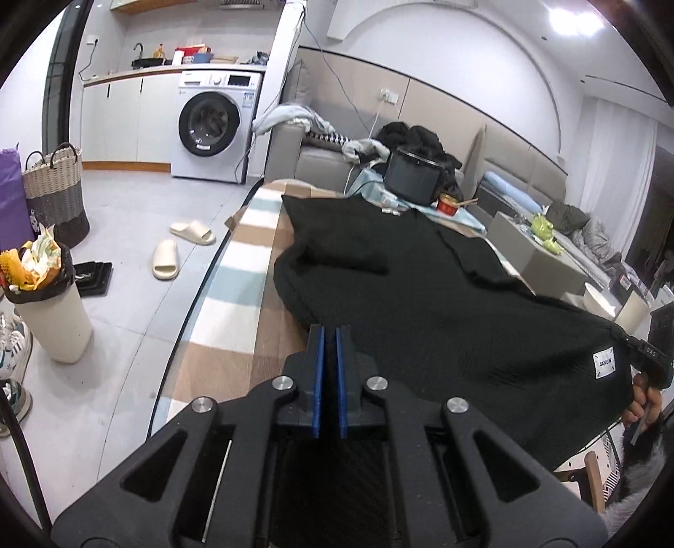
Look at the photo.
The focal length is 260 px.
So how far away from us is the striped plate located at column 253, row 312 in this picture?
Striped plate not visible
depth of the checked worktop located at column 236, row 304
Approx. 29 cm
